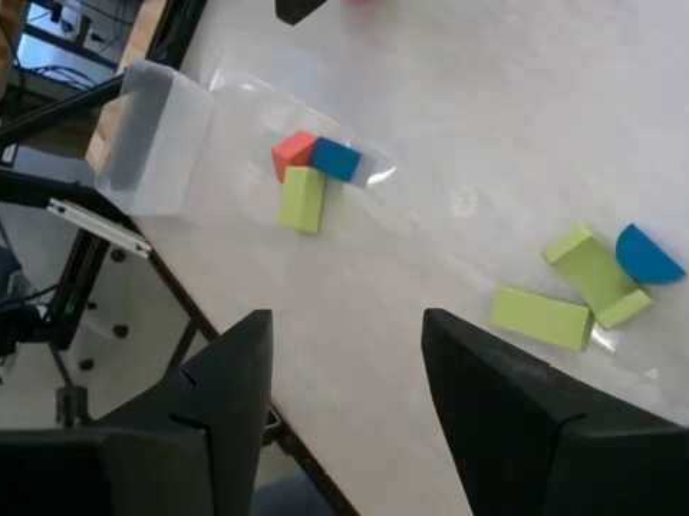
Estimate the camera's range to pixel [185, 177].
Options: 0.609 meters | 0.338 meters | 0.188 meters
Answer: 0.609 meters
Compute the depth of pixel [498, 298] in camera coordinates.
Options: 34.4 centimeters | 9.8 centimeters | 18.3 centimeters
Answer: 34.4 centimeters
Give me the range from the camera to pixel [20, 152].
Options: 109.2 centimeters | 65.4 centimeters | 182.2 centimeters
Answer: 182.2 centimeters
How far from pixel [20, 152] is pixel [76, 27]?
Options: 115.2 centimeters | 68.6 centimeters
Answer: 115.2 centimeters
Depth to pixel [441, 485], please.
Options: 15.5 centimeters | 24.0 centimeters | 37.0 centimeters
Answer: 37.0 centimeters
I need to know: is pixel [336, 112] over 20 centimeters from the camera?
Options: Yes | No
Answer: Yes
